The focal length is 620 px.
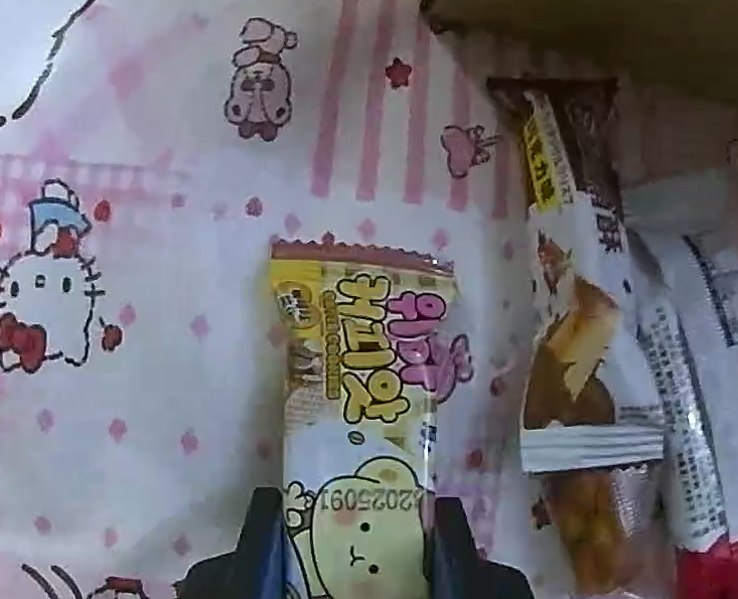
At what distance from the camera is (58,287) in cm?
11.4

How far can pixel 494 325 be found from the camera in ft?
0.415

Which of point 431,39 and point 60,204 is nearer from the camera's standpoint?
point 60,204

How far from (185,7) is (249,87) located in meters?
0.026

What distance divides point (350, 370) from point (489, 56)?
0.268 ft

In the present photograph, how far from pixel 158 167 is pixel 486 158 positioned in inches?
2.74

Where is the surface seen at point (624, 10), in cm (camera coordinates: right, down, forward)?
(4.9, -5.7, 10.4)

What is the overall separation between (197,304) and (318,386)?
0.029 m

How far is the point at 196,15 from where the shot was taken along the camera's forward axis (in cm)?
12.5

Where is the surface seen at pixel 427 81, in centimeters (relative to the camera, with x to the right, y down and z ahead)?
(1.3, -4.9, 13.4)

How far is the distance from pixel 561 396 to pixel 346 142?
67mm

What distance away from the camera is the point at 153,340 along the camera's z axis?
0.380 ft

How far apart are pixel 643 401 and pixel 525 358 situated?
2.7 cm

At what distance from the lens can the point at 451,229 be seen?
0.422 feet

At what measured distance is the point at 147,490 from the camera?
113mm

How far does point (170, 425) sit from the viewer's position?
11.5 cm

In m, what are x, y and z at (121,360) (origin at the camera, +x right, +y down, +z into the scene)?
(-0.049, 0.011, 0.115)

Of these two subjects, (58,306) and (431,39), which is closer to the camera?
(58,306)

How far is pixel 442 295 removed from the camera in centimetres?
12.1

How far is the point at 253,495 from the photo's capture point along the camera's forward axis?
0.111 meters
